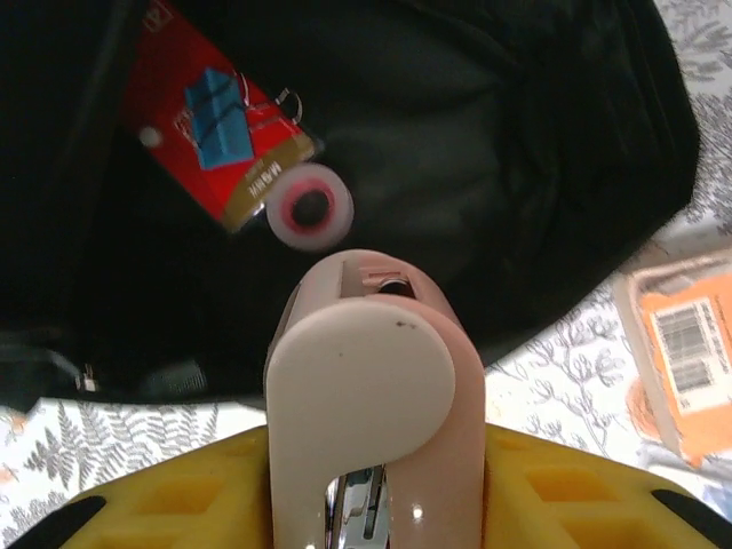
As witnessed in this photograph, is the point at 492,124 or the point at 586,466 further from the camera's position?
the point at 492,124

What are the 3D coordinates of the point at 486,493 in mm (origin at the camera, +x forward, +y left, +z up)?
(73, -19, -36)

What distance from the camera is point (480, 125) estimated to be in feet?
0.833

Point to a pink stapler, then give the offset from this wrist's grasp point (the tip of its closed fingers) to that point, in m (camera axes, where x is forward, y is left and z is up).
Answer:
(366, 366), offset (-0.027, 0.002, 0.022)

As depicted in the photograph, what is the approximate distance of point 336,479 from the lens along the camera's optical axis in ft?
0.234

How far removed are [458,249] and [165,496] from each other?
0.213 m

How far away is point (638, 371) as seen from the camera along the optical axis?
10.20 inches

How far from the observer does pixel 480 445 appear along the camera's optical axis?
71 mm

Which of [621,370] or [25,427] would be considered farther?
[25,427]

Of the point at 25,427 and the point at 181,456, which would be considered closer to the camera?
the point at 181,456

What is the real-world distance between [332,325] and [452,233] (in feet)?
0.670

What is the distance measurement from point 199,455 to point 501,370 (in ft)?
0.751

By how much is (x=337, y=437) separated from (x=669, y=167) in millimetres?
168

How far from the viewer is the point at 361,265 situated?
0.086m

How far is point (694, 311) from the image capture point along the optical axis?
9.24 inches

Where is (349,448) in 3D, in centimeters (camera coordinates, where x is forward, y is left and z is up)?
(6.9, 0.3, -2.7)

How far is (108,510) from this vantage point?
0.060 metres

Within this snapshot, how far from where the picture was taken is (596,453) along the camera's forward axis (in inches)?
10.31
